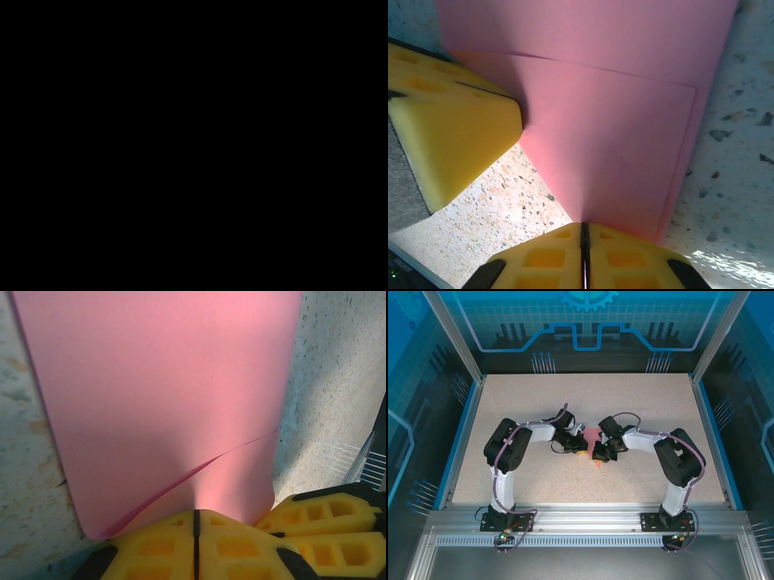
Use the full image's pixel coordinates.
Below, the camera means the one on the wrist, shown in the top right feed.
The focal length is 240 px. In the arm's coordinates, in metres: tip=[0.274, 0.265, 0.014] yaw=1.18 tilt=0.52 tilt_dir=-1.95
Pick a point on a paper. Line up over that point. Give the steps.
Paper: pixel (617, 132)
Going straight down, the gripper lands at: (592, 224)
Error right in the picture ≈ 0.009 m
Error up in the picture ≈ 0.044 m
Picture right, in the arm's axes = (cos(yaw), sin(yaw)) = (cos(1.18), sin(1.18)) = (0.381, 0.925)
Picture up, in the arm's axes = (-sin(yaw), cos(yaw)) = (-0.925, 0.381)
Move = error right × picture right + error up × picture up = 0.009 × (0.381, 0.925) + 0.044 × (-0.925, 0.381) = (-0.037, 0.025) m
Target = tip + move = (0.274, 0.265) + (-0.037, 0.025) = (0.237, 0.290) m
Length of the move = √((-0.037)² + 0.025²) = 0.045 m
Already lined up (within 0.02 m)? 0.045 ≥ 0.02, so no
